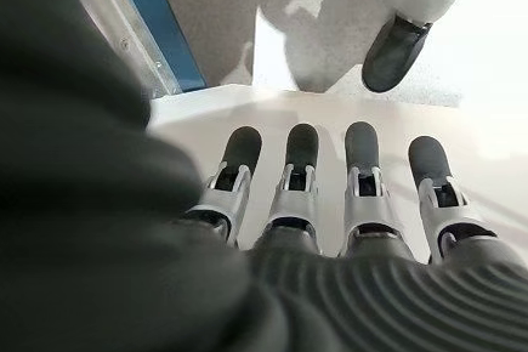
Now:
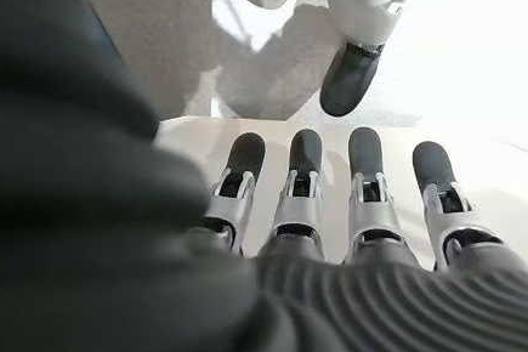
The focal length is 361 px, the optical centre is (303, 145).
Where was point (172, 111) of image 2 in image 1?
[215, 79]
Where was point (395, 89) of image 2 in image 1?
[440, 66]
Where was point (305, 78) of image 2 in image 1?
[348, 51]
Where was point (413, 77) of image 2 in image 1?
[460, 55]
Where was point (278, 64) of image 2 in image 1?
[321, 36]
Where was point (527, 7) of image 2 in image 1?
out of view
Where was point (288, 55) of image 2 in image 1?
[332, 27]
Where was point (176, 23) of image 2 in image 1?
out of view
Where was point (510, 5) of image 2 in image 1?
out of view
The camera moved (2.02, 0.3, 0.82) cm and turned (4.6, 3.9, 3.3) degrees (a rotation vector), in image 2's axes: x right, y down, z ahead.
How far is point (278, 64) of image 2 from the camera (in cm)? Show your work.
Same point in image 1: (321, 36)
Lens distortion: small
With the camera's turn undone = (321, 36) rotated by (-4.6, -3.9, -3.3) degrees = (291, 67)
Parallax in x = 291 - 278 = 13 px
Pixels from centre = 291 - 303 = -12 px
Depth = (focal length * move right - pixels from centre * move ahead) / parallax = (361 * 2.02 - (-12) * 0.82) / 13 = (729.22 - (-9.84)) / 13 = 739.06 / 13 = 56.9 cm
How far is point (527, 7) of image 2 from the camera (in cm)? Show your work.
Same point in image 1: out of view, so can't triangulate
Depth by eye: about 51.0 cm
